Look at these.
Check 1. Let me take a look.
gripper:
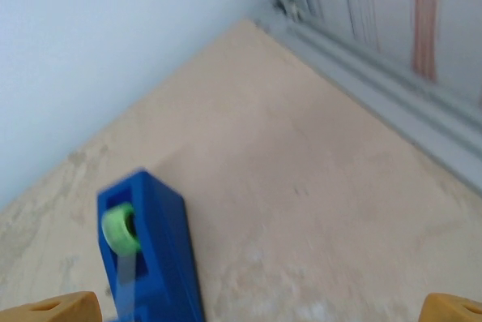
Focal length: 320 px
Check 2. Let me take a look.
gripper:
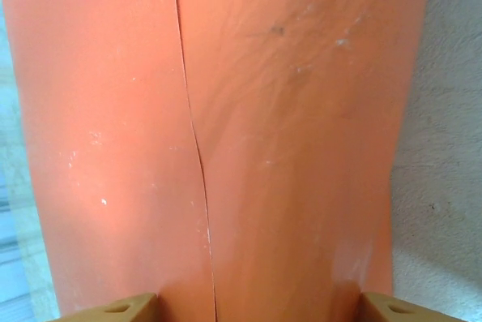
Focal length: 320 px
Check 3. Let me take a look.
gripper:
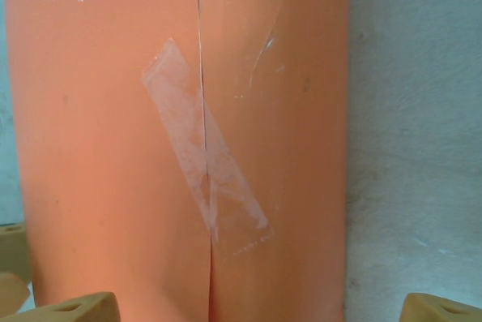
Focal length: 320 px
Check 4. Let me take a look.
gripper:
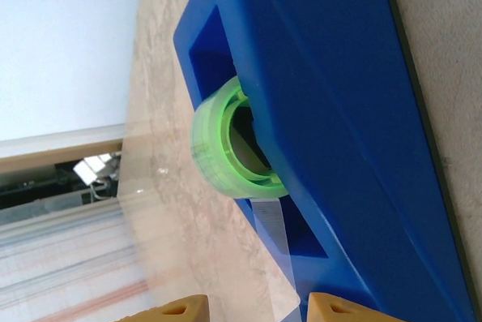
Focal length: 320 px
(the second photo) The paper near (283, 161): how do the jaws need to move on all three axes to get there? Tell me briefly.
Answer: Estimate: 1 cm to the right, 5 cm up and 0 cm back.
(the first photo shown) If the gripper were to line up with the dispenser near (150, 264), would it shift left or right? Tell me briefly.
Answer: From what I can see, left.
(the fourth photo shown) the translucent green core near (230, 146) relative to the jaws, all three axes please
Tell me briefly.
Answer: It's 1 cm to the left, 4 cm up and 2 cm forward.
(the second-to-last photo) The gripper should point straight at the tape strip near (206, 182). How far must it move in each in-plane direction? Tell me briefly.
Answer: The move is 2 cm to the left and 3 cm up.
